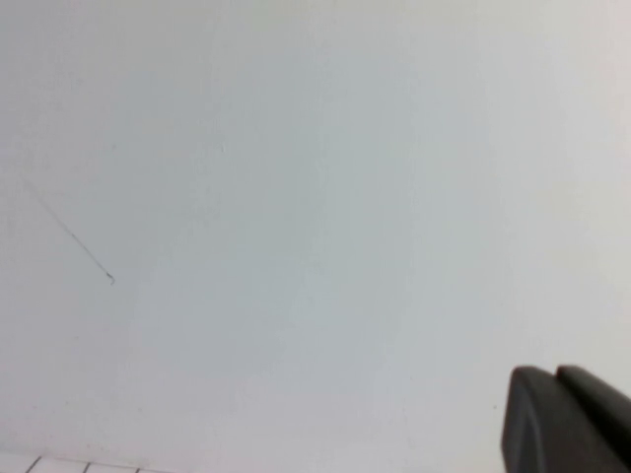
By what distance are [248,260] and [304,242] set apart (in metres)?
0.049

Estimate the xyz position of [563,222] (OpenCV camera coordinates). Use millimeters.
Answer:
(207, -23, 498)

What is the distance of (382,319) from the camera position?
20.53 inches

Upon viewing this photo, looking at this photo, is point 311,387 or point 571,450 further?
point 311,387

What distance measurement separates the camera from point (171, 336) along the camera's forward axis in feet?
1.706

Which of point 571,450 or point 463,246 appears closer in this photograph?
point 571,450

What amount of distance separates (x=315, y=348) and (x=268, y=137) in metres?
0.188

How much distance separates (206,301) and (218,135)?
0.463 ft

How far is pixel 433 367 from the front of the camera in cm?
54.0

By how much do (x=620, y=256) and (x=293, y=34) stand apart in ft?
1.067

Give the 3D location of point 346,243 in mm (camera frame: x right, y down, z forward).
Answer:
(28, -5, 500)

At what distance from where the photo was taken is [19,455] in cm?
56.2

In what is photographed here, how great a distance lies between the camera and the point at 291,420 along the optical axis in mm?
551

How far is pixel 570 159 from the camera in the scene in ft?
1.586

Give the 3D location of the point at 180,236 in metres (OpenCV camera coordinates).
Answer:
(-0.110, -0.010, 0.495)

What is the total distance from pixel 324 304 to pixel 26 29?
0.315 metres

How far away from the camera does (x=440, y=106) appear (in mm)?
467

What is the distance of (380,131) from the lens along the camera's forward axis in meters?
0.472

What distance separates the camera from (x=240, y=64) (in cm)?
45.7

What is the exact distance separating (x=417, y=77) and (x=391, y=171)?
74 millimetres

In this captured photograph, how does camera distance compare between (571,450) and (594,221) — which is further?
(594,221)
